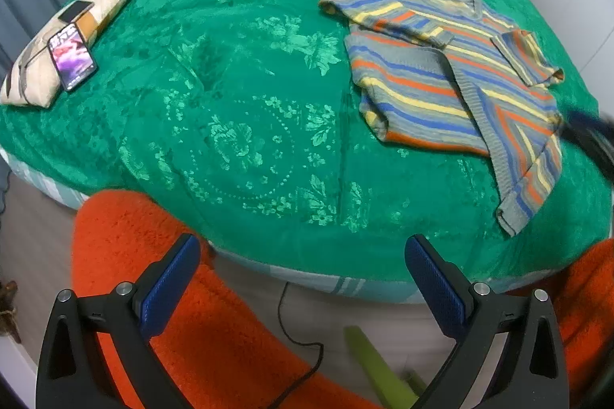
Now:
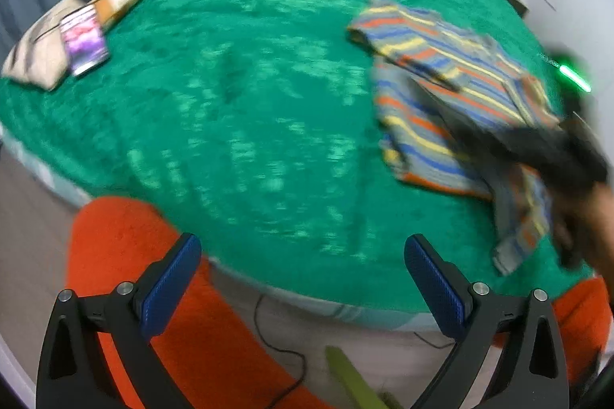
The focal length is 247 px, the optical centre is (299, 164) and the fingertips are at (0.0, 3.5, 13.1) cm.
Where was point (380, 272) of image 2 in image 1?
[373, 239]
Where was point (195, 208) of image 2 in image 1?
[183, 193]
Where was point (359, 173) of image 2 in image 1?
[340, 139]
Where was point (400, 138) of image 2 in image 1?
[378, 98]
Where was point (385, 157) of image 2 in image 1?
[366, 119]
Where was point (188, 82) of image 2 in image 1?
[170, 77]
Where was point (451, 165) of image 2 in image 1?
[438, 120]
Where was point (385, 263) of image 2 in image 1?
[378, 230]
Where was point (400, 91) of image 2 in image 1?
[375, 53]
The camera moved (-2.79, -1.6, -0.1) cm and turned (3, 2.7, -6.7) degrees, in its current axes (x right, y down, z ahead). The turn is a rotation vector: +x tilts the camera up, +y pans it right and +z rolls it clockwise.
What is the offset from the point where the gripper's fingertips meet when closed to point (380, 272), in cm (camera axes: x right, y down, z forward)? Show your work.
Same point in image 1: (373, 239)
Lens distortion: too large to triangulate
Estimated depth ≈ 20.8 cm
Right of the camera ≈ 7.6 cm
Down from the camera ≈ 10.2 cm
From the fingertips = (right, down, depth) − fingertips = (7.6, 10.2, 20.8) − (0.0, 3.5, 13.1) = (7.6, 6.7, 7.7) cm
Between the fingers? no
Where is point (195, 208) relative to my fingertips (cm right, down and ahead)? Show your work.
Same point in image 1: (183, 193)
Lens distortion: too large to triangulate
Estimated depth ≈ 21.5 cm
Right of the camera ≈ -9.9 cm
Down from the camera ≈ 4.2 cm
From the fingertips = (right, down, depth) − fingertips = (-9.9, 4.2, 21.5) − (0.0, 3.5, 13.1) = (-9.9, 0.7, 8.4) cm
Between the fingers? no
